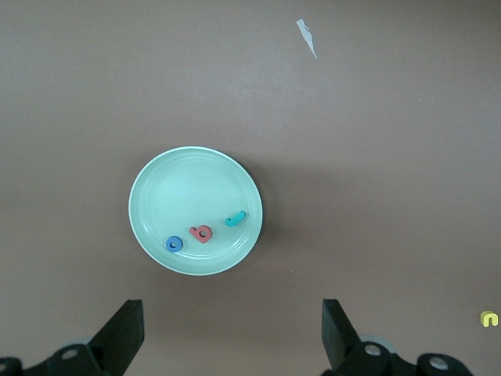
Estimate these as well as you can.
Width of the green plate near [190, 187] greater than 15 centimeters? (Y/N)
Y.

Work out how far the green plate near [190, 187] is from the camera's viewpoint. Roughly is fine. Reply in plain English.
The depth at the green plate near [190, 187] is 46 centimeters.

